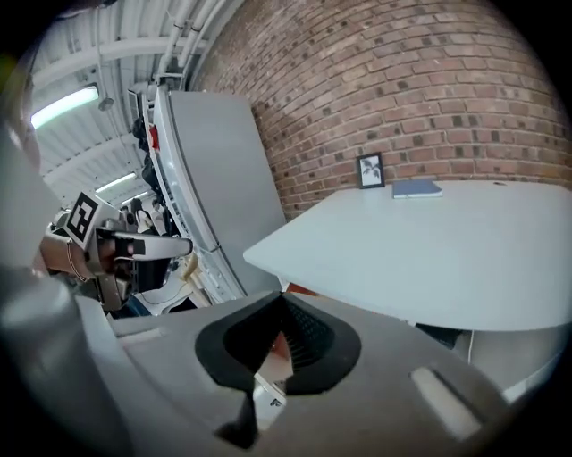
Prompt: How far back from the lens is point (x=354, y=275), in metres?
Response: 0.16 metres

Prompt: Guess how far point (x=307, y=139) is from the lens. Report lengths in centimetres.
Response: 65 centimetres

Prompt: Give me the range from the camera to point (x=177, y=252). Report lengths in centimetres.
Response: 16 centimetres

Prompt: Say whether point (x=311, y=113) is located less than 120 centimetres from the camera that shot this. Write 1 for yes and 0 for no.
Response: 1

